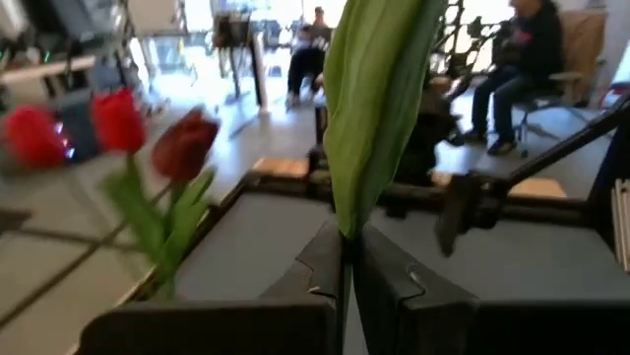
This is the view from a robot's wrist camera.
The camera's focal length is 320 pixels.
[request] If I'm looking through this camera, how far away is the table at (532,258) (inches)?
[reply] 21 inches
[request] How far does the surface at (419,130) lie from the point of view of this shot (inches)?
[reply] 12 inches
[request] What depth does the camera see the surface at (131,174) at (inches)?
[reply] 10 inches
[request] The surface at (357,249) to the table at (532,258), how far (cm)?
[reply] 58 centimetres
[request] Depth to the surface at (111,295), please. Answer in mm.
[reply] 1537 millimetres
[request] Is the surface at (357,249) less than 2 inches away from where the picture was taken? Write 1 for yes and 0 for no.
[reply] 0
